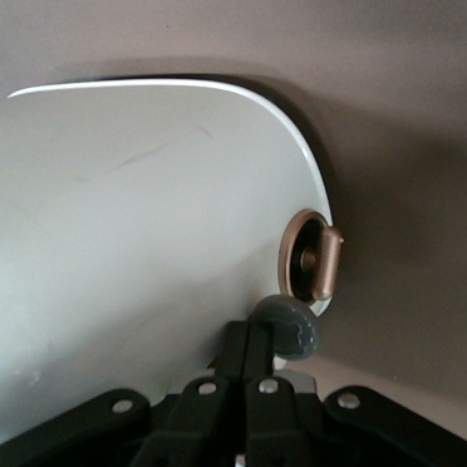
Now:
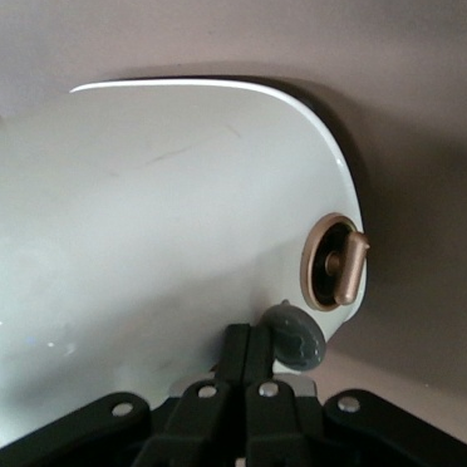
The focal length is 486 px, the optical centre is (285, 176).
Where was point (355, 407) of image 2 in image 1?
on the gripper
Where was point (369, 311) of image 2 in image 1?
[337, 310]
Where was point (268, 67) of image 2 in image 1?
[227, 63]
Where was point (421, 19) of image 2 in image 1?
[377, 10]
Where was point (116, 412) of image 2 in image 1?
on the gripper
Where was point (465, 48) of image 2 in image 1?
[421, 39]
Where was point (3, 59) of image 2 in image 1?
out of view
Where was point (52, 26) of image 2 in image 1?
[8, 23]
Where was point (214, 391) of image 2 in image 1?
on the gripper
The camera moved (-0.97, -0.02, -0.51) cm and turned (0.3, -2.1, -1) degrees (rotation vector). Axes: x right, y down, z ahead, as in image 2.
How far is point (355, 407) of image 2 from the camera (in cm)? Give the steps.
Match in image 1: it moves with the camera, so can't triangulate
Estimated depth ~ 10.1 cm
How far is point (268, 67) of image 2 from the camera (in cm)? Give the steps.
Match in image 1: (227, 63)
Lens distortion: small
With the camera's turn undone = (227, 63) rotated by (-0.3, 2.1, 1) degrees = (247, 65)
Disparity in x = 247 - 268 = -21 px
Pixels from centre = 247 - 285 = -38 px
Depth = (focal length * move right - pixels from centre * move ahead) / disparity = (486 * (-0.97) - (-38) * (-0.51)) / (-21) = (-471.42 - 19.38) / (-21) = -490.8 / (-21) = 23.4 cm
